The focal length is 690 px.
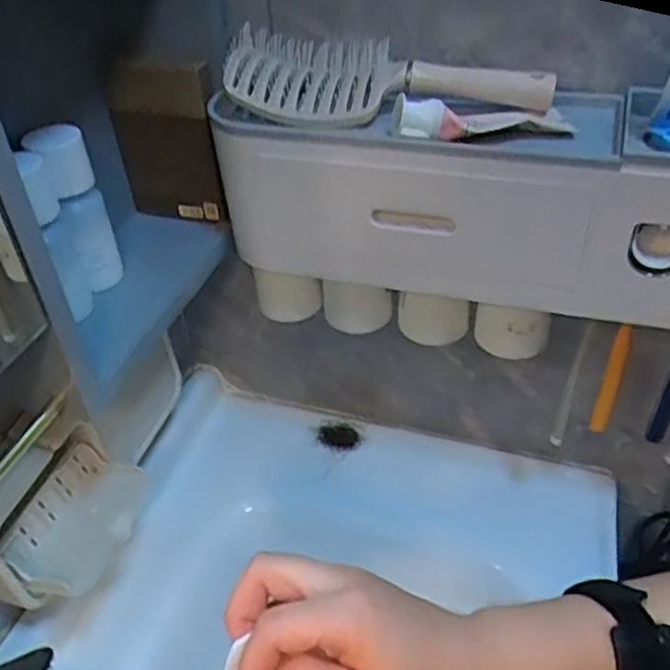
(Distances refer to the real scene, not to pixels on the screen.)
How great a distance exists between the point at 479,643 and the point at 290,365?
0.534 m

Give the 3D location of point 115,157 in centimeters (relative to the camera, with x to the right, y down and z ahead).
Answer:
(-20.1, -16.2, 62.7)

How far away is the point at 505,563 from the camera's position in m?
0.705

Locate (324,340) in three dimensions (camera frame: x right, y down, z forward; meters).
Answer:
(-0.012, 0.007, 0.777)

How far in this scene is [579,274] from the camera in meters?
0.494

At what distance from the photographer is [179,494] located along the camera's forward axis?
707mm

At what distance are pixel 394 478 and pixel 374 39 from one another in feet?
1.503

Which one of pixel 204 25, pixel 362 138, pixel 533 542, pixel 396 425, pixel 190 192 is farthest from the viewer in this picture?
pixel 396 425

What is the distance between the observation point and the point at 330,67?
55.0cm

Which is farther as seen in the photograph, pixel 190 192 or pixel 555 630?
pixel 190 192

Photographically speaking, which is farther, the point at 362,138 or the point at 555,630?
the point at 362,138

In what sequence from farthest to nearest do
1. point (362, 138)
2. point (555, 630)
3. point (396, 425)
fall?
point (396, 425) > point (362, 138) > point (555, 630)

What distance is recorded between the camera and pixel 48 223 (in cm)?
50.3

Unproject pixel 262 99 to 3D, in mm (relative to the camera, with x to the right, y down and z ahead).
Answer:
(-57, -182, 532)

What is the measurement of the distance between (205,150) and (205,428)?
0.308 m

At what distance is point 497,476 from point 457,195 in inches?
15.34

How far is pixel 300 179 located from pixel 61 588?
362mm

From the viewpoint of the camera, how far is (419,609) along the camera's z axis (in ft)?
1.072

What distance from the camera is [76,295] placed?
537 millimetres

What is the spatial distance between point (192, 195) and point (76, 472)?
271 mm

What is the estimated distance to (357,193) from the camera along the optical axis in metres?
0.522

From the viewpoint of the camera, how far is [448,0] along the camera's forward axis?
0.527 metres

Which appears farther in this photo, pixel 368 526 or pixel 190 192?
pixel 368 526
